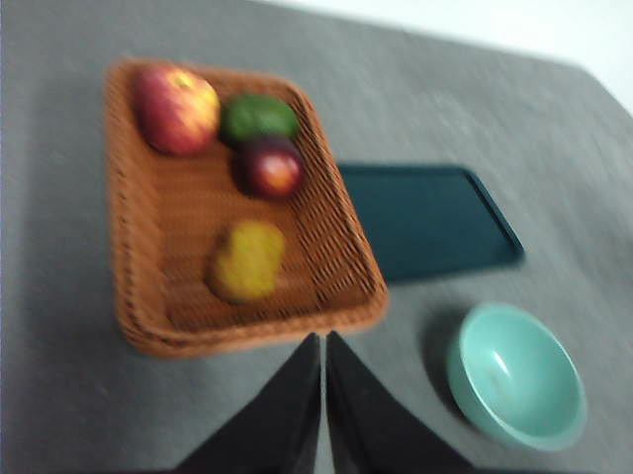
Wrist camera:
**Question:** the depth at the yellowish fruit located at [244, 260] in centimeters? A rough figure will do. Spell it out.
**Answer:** Thirty-three centimetres

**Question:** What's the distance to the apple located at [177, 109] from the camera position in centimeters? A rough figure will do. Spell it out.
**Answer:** Thirty-eight centimetres

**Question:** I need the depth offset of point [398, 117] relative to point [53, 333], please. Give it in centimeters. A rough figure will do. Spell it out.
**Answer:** Thirty-three centimetres

